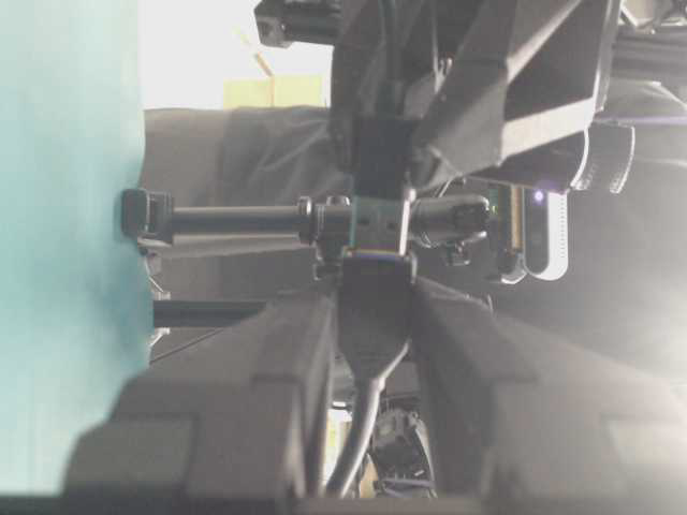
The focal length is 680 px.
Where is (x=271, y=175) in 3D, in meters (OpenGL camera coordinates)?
(-0.090, 0.115, -1.007)

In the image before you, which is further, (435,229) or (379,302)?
(435,229)

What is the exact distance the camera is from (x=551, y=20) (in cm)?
16.3

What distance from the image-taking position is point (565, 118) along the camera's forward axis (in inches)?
7.49

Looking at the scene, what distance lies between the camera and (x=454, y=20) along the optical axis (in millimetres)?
208

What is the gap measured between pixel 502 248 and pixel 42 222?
0.309 metres

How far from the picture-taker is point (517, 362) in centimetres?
9.1

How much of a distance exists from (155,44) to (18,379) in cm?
228.8

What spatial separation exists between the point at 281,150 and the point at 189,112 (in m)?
0.170

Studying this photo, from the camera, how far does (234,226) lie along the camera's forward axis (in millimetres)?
564

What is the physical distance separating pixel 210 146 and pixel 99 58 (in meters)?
0.572

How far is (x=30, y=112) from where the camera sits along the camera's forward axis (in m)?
0.371

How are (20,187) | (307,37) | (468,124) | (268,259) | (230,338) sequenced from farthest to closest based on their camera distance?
1. (268,259)
2. (20,187)
3. (307,37)
4. (468,124)
5. (230,338)

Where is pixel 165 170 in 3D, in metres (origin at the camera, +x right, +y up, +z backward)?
(-0.247, 0.123, -1.012)

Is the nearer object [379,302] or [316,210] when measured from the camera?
[379,302]

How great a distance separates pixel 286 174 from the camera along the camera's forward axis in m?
1.004

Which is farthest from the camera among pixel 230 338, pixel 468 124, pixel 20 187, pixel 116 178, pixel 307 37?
pixel 116 178

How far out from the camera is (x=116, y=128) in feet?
1.598

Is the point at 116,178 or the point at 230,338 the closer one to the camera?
the point at 230,338

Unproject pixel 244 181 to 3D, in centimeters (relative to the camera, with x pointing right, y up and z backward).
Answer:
(-13.0, 10.6, -101.1)

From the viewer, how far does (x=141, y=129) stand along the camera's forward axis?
53.7cm

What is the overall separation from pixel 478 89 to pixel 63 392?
1.117 feet

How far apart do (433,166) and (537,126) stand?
0.153 ft
